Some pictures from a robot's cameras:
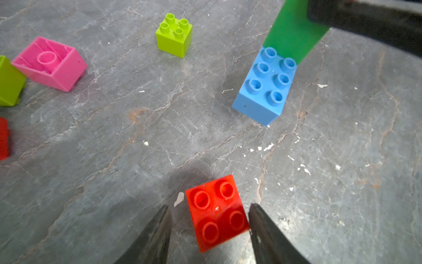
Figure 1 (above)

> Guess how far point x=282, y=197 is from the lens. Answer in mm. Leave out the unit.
136
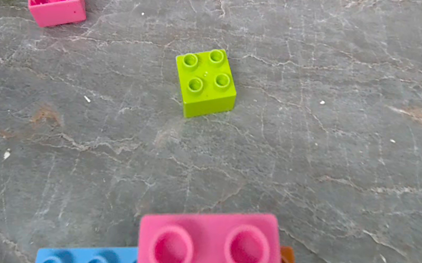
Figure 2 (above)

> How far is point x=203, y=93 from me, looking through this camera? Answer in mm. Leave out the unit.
207
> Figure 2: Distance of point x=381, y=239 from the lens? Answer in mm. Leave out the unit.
203
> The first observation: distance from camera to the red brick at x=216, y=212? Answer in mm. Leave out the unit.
85
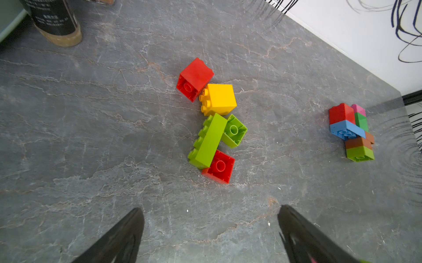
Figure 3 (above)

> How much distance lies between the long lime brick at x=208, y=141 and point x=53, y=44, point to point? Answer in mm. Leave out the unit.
206
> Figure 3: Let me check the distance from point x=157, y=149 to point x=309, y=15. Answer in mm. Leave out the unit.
495
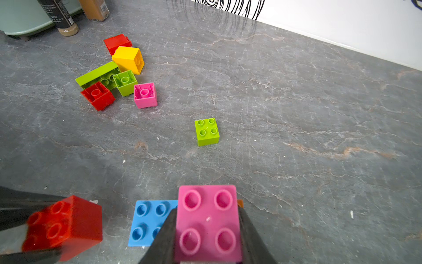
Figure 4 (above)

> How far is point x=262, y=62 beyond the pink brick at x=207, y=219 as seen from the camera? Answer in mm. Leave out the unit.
250
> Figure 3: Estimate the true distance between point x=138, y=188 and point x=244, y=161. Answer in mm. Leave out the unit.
147
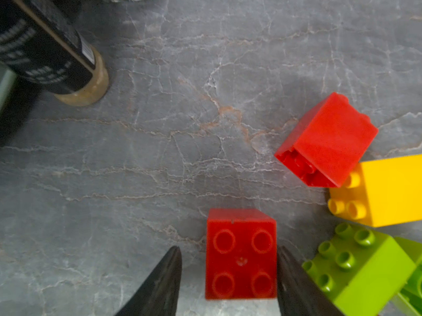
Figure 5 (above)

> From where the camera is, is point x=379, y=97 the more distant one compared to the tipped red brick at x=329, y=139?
Yep
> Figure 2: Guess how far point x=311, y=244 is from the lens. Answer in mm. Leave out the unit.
199
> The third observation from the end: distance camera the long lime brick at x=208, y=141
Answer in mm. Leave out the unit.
178
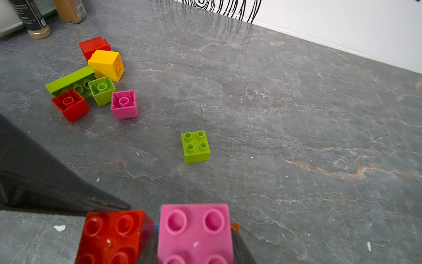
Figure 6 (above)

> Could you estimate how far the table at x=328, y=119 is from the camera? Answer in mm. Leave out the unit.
298
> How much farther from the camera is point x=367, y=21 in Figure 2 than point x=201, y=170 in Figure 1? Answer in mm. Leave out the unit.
126
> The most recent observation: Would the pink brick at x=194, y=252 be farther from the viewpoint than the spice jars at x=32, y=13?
Nope
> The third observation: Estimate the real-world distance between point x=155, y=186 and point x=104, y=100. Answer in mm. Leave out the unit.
112
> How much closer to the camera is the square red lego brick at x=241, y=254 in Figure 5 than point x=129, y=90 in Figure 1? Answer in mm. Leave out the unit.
74
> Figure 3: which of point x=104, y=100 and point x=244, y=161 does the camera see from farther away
point x=244, y=161
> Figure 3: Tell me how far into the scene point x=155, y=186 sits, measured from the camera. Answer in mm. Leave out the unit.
172
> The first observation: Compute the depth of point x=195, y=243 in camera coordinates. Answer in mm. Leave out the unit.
112
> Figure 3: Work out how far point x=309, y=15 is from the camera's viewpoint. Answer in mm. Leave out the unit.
388
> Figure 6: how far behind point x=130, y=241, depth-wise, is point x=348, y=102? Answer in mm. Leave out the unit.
245
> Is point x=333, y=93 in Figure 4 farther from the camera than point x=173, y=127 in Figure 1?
Yep
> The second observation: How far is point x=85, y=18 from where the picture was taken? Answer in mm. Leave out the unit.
236
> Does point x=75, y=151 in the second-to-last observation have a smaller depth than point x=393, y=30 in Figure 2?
Yep
